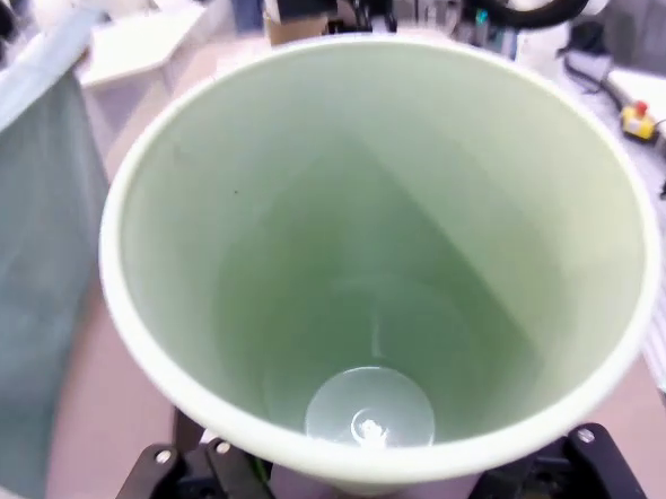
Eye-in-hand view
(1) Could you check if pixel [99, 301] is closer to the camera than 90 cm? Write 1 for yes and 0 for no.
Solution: 1
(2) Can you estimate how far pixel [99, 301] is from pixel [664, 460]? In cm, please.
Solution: 60.5 cm
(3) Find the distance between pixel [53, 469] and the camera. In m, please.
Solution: Estimated at 0.286 m.
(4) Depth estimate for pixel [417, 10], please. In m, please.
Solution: That's 2.108 m.
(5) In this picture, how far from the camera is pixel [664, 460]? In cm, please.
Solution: Approximately 25.0 cm.
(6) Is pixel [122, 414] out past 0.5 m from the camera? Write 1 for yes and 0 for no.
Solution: 0
